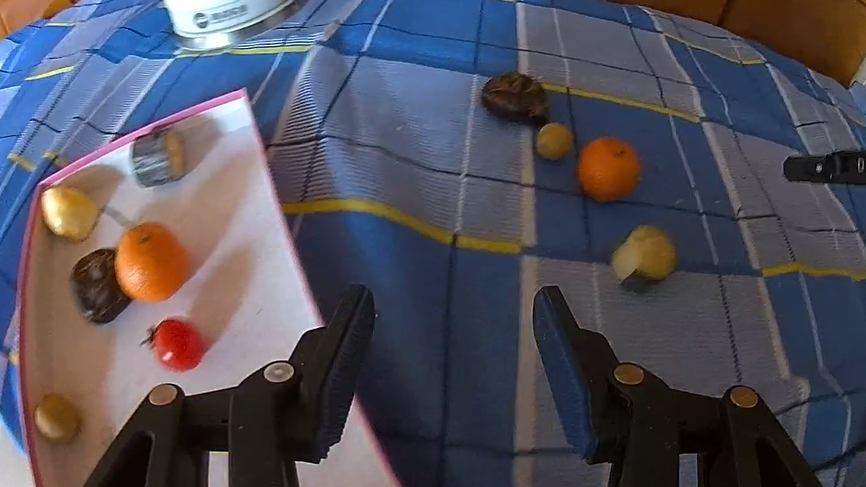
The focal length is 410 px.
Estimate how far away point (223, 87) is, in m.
0.291
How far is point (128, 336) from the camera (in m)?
0.157
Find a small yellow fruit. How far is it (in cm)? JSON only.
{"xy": [555, 137], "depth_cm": 25.8}
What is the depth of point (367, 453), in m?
0.143
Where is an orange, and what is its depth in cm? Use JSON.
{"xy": [606, 170], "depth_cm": 23.1}
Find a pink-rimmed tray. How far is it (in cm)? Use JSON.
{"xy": [248, 294], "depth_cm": 18.5}
